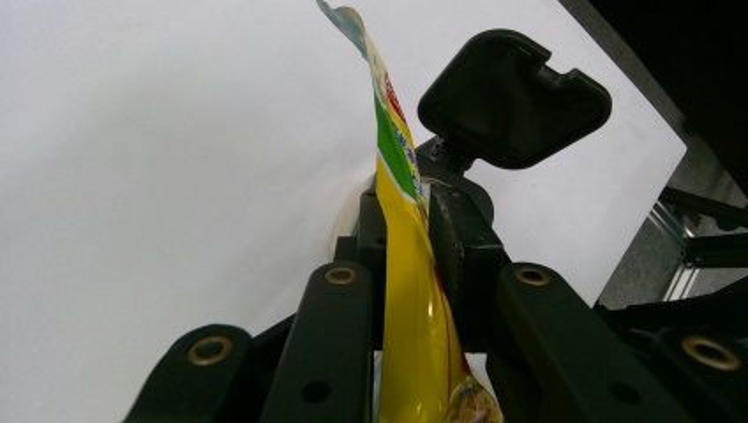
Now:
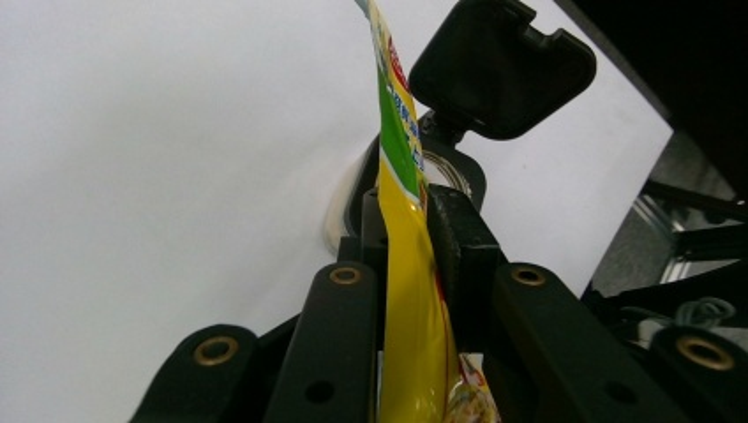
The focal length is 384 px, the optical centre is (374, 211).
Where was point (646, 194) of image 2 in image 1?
[658, 201]
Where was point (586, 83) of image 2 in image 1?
[601, 122]
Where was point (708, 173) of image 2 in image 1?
[721, 179]
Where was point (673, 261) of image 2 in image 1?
[682, 267]
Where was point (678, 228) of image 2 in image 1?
[689, 233]
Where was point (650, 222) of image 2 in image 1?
[660, 228]
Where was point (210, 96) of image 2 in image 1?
[220, 111]
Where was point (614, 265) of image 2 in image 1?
[622, 269]
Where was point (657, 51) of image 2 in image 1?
[674, 54]
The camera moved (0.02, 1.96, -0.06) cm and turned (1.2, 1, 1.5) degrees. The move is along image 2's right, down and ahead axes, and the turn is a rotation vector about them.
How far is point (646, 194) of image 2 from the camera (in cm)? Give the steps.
Same point in image 1: (658, 201)
Lens distortion: small
Without the rotation = (658, 201) rotated by (-1.2, -1, -1.5) degrees = (647, 202)
Shift in y = 202 - 194 = 8 px, too small to triangulate
Estimated depth ≈ 136.1 cm
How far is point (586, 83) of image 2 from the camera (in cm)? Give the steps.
Same point in image 1: (601, 122)
Lens distortion: small
Without the rotation = (601, 122) rotated by (-1.2, -1, -1.5) degrees = (589, 126)
Shift in y = 126 - 83 = 43 px
Pixels from centre = 126 - 211 = -85 px
Depth = (focal length * move down - pixels from centre * move ahead) / shift = (384 * 1.96 - (-85) * (-0.06)) / 43 = (752.64 - 5.1) / 43 = 747.54 / 43 = 17.4 cm
